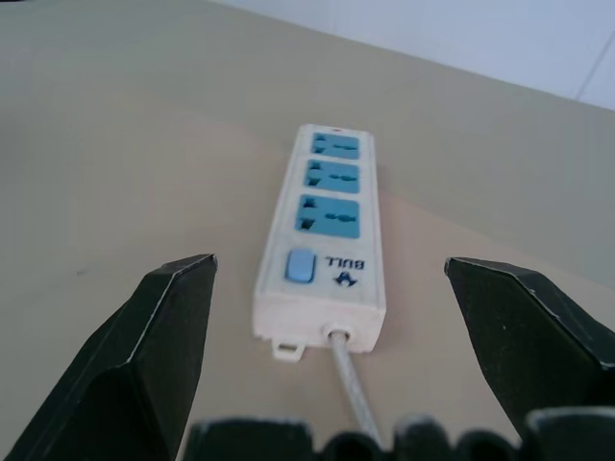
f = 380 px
Confirm or deny: the power strip seen at [321, 278] is wider than 8.9 centimeters. Reply YES or NO.
NO
How far away from the viewer does the switch seen at [302, 259] sit?
Roughly 18.6 centimeters
For a two-finger grasp, how wide is the switch seen at [302, 259]?
Roughly 1.3 centimeters
How much distance separates the camera from the power strip seen at [321, 278]?
Roughly 18.2 centimeters
